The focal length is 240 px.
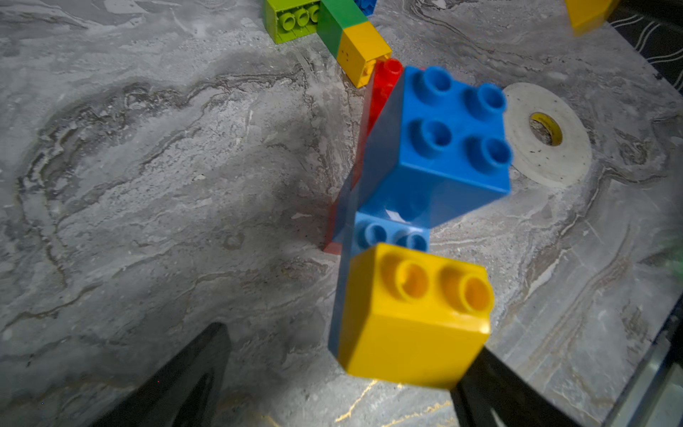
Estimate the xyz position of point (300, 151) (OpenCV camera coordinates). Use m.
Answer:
(-0.030, -0.041, 0.206)

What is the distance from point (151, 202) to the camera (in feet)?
0.555

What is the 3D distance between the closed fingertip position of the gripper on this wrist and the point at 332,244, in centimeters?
7.5

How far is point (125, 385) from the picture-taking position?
0.135 meters

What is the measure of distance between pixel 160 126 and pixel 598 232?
41.6 cm

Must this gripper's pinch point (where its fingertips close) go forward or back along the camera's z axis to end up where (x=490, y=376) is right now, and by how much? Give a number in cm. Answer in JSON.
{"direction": "back", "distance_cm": 2.9}

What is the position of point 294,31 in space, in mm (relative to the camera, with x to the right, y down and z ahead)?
(-42, -160, 240)

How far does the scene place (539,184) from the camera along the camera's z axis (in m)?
0.248

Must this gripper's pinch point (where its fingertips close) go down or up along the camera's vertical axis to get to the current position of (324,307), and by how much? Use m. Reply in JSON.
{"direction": "down", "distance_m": 0.020}

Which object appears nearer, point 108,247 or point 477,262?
point 108,247

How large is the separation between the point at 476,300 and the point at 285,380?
0.457ft

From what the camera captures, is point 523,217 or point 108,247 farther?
point 523,217

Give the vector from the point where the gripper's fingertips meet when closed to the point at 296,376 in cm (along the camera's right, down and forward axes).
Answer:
(-2.6, 5.4, 5.8)

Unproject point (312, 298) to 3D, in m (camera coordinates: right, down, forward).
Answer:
(-0.017, 0.064, 0.170)

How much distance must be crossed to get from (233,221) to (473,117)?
16.2 cm

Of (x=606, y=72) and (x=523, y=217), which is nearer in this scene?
(x=523, y=217)

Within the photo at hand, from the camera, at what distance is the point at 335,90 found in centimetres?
23.5

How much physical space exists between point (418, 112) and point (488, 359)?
2.77 inches

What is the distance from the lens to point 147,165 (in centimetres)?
17.7

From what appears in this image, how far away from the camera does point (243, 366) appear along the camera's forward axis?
0.149 meters

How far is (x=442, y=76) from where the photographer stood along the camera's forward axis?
6.6 cm

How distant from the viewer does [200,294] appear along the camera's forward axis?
15.7 cm

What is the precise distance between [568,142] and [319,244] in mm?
294

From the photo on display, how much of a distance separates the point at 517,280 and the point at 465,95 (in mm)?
204

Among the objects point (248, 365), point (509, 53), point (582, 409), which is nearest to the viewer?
point (248, 365)

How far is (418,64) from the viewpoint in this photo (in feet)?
0.889

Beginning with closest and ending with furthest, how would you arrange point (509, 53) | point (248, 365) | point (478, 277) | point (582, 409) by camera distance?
point (478, 277) → point (248, 365) → point (582, 409) → point (509, 53)
